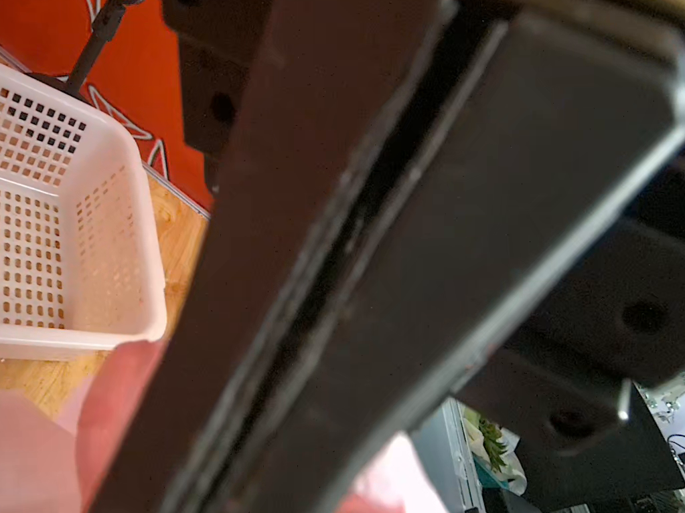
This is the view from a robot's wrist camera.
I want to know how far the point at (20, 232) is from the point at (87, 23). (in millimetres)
332

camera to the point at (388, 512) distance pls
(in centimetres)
7.5

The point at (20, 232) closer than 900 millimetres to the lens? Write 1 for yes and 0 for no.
1

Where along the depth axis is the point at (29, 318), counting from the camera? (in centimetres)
38.5

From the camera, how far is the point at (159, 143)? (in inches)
27.4

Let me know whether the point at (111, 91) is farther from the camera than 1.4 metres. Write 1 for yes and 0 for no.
0

